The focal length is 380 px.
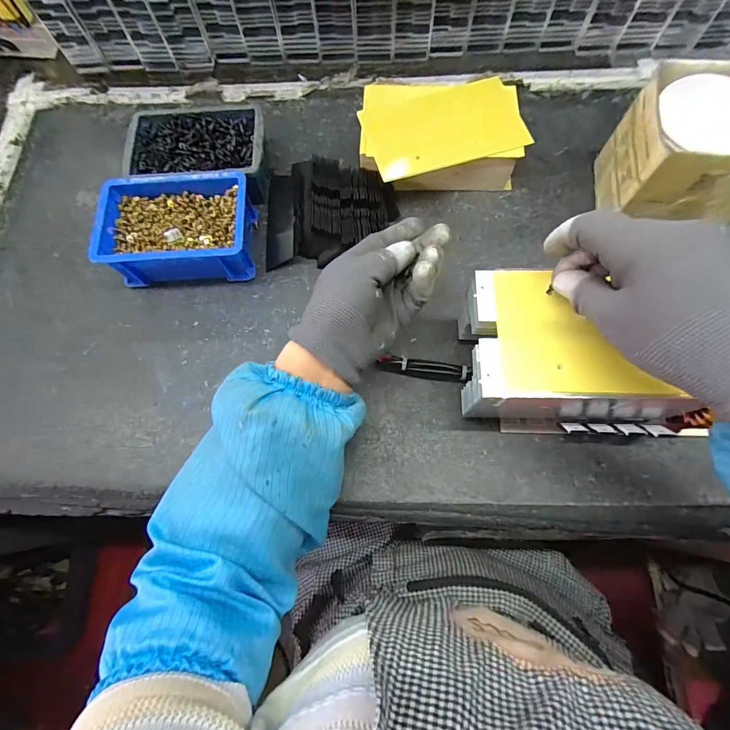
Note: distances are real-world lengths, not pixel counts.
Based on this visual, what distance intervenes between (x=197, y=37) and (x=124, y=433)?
0.503m

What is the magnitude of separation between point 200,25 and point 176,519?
580 millimetres

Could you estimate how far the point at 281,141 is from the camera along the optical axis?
1.547 feet

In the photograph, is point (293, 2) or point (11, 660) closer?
point (293, 2)

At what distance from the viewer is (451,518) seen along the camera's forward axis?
1.094 feet

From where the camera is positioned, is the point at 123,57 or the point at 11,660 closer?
the point at 123,57

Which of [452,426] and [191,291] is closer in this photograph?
[452,426]

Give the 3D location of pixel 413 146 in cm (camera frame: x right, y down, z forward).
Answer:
(5.0, -22.5, 39.8)

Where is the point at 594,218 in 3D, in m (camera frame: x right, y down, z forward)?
(0.138, -0.088, 0.231)

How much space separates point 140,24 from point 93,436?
50.4 centimetres

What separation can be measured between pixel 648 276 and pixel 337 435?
0.672 ft

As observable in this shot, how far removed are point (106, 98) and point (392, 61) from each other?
383mm

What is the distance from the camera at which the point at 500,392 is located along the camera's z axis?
0.903 feet

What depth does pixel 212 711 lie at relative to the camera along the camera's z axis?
0.635 feet

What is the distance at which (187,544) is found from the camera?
10.53 inches

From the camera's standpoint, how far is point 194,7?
0.470m

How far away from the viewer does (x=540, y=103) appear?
1.599ft

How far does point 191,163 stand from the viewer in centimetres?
41.5

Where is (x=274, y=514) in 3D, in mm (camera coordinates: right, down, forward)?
(-64, 106, 272)

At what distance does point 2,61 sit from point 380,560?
84.8cm

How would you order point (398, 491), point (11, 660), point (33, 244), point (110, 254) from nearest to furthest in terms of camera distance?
point (398, 491)
point (110, 254)
point (33, 244)
point (11, 660)

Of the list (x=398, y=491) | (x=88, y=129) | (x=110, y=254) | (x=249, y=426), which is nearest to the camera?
(x=249, y=426)

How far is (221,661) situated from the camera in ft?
0.731
